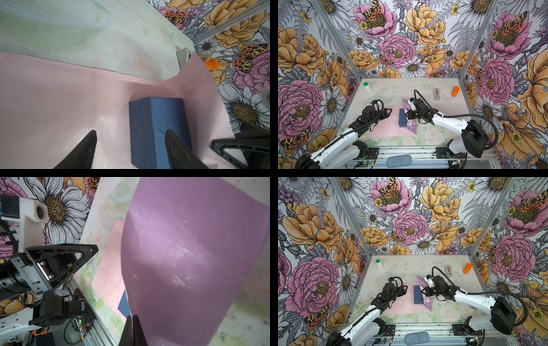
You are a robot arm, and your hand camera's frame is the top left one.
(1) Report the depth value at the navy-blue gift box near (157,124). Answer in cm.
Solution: Depth: 17.9 centimeters.
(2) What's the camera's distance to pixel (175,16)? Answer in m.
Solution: Roughly 0.574 meters.
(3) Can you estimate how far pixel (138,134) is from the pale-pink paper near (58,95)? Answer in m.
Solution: Close to 0.166 meters.
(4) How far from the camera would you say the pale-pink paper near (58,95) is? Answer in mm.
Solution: Approximately 162 millimeters.
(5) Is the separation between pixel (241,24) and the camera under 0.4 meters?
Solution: no
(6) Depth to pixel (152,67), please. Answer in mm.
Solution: 341 millimeters from the camera.
